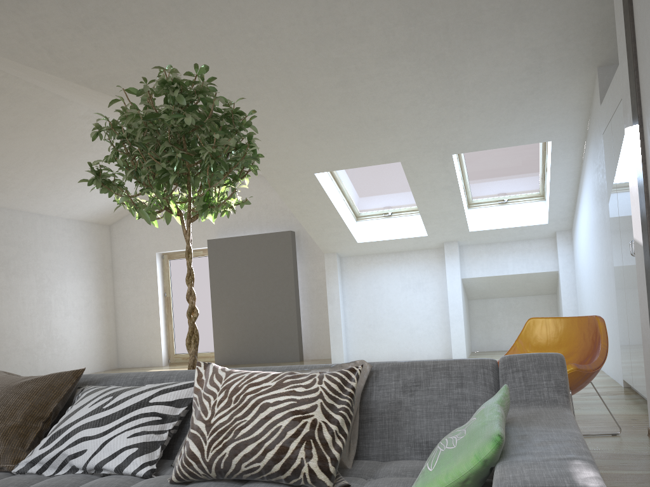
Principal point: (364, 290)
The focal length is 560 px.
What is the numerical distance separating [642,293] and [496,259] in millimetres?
5011

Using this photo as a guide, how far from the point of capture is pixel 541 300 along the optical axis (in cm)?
884

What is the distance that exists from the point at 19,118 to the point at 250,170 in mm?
5749

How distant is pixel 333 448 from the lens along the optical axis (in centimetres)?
151

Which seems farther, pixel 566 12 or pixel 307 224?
pixel 307 224

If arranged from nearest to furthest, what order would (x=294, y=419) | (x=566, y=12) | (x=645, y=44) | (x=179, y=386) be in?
(x=294, y=419) → (x=179, y=386) → (x=645, y=44) → (x=566, y=12)

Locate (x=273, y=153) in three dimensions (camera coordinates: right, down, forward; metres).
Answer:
(-1.02, -1.54, 6.34)

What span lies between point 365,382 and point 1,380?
1410mm

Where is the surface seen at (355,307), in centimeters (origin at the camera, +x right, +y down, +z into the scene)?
(-14, 27, 875)

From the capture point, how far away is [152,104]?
2331 millimetres

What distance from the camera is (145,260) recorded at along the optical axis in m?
10.7

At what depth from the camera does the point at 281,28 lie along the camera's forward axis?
4.72 metres

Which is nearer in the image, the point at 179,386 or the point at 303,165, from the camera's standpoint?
the point at 179,386

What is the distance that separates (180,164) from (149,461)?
3.88 ft

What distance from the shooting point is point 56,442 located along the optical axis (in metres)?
1.83

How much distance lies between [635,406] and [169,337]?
8.78 meters

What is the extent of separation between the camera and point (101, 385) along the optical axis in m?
2.18

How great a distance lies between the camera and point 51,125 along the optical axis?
732 cm

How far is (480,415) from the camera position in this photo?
1352 millimetres

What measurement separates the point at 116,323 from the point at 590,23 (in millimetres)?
9578

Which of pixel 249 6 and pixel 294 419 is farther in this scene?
pixel 249 6

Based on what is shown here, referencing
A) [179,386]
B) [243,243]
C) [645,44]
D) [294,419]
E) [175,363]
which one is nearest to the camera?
[294,419]

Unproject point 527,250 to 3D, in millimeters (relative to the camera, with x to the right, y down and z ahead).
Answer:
(2351, -566, 8084)
